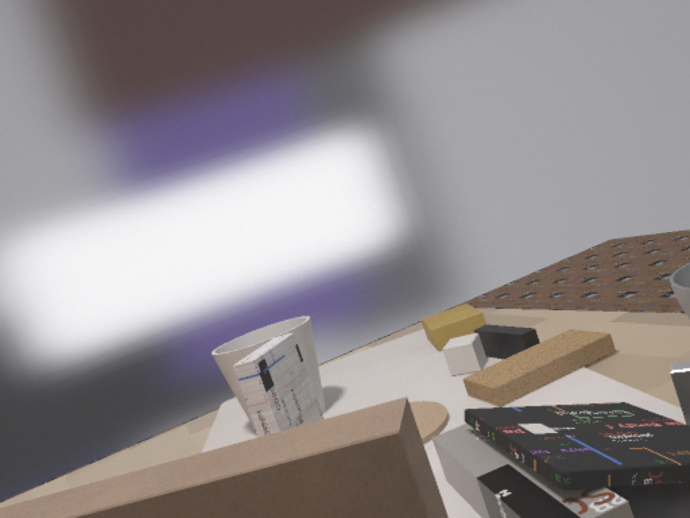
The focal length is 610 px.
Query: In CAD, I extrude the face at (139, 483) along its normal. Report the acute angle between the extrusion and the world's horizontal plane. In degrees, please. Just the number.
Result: 90
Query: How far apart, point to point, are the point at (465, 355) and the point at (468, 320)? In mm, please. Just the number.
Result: 103
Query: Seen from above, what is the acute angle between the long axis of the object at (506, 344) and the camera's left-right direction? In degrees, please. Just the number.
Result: 69
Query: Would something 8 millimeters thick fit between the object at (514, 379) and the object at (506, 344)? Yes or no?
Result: No
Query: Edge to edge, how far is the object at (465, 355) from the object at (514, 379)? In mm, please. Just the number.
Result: 38
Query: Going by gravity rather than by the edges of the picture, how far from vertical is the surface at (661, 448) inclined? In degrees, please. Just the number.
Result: 70
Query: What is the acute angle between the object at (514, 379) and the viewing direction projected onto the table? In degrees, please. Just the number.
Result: 73
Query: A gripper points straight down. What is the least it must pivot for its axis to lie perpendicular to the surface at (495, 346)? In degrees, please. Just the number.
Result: 90
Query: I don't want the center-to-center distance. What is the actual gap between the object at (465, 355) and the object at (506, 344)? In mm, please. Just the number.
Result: 6
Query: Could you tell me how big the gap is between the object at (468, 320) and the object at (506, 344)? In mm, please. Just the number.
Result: 57
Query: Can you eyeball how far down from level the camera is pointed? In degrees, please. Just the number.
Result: 3
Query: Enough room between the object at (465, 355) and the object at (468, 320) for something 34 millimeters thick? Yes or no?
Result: Yes
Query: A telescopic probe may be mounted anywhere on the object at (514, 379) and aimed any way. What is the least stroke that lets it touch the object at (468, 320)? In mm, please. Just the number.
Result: 126
